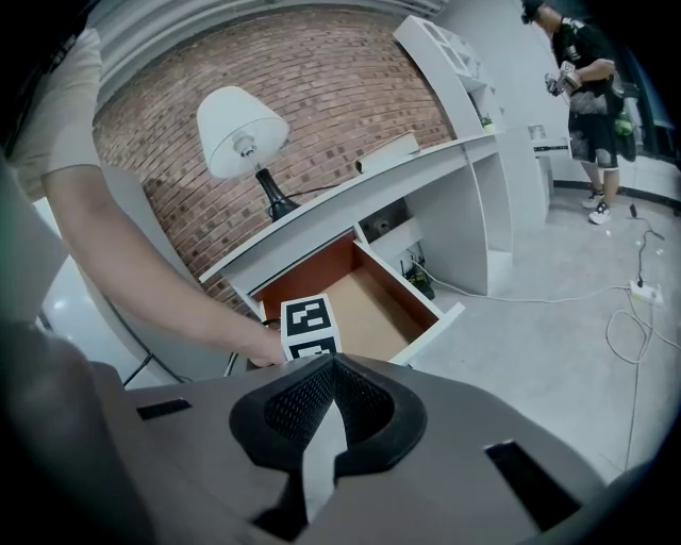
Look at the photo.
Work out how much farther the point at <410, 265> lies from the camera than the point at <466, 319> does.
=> Approximately 38.0cm.
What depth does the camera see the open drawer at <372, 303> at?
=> Approximately 38.5cm.
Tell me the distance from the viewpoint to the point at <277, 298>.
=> Approximately 39.8cm.
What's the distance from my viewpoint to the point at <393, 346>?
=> Approximately 30.6cm.
